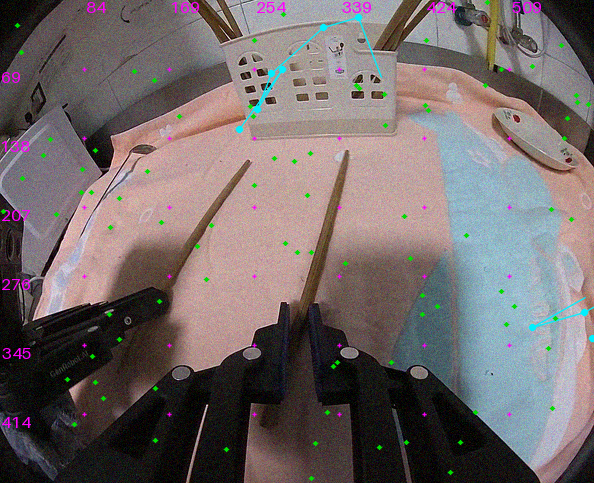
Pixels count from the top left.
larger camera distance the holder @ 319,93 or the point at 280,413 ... holder @ 319,93
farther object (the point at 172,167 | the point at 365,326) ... point at 172,167
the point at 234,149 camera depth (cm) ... 27
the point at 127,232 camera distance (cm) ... 22
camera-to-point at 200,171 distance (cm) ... 25
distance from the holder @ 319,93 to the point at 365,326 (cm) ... 23
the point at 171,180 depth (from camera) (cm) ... 26
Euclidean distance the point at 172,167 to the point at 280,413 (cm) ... 32
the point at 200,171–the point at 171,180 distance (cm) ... 5
